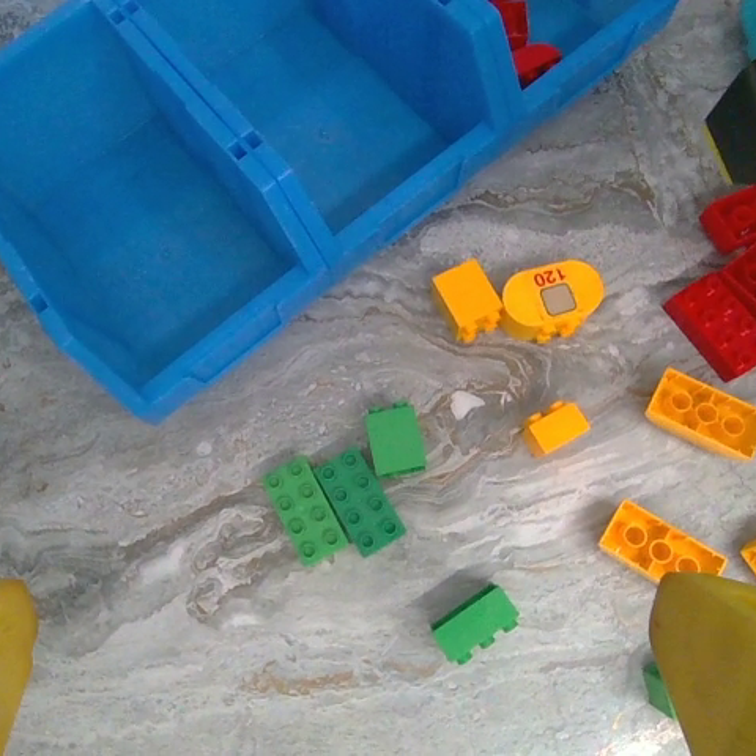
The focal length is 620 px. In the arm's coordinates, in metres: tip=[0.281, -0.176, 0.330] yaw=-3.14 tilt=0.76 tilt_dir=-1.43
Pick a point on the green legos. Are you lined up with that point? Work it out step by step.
Green legos: pixel (336, 504)
Where the gripper would land, going straight down: (401, 582)
Gap right in the picture: about -0.039 m
Gap up in the picture: about 0.047 m
Picture right, in the arm's axes = (cos(yaw), sin(yaw)) = (cos(-3.14), sin(-3.14)) = (-1.000, -0.002)
Picture up, in the arm's axes = (-sin(yaw), cos(yaw)) = (0.002, -1.000)
Move = gap right * picture right + gap up * picture up = -0.039 * (-1.000, -0.002) + 0.047 * (0.002, -1.000) = (0.039, -0.047) m
New position = tip + move = (0.281, -0.176) + (0.039, -0.047) = (0.320, -0.223) m
Length of the move = sqrt(0.039^2 + (-0.047)^2) = 0.061 m
Lined up (within 0.02 m)? 0.061 >= 0.02, so no
